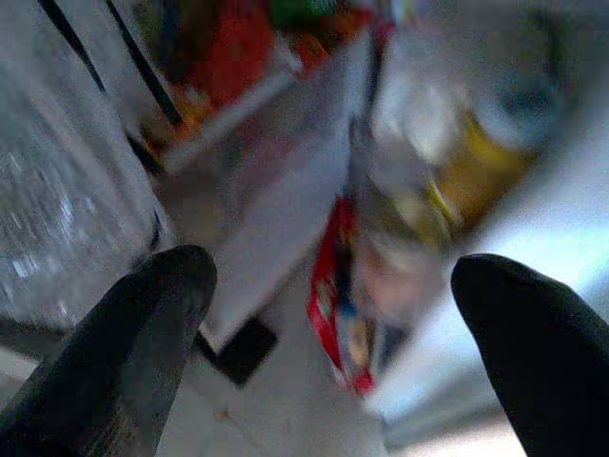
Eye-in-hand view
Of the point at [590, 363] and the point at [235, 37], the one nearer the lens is the point at [590, 363].
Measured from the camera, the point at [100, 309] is 6.8 cm away.
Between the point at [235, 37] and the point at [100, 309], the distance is 52.5 cm.
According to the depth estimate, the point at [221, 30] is 49.8 cm from the camera.
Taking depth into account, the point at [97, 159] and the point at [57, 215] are 4.0 cm apart.
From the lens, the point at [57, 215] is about 22.2 cm away.
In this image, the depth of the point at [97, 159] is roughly 23.3 cm.
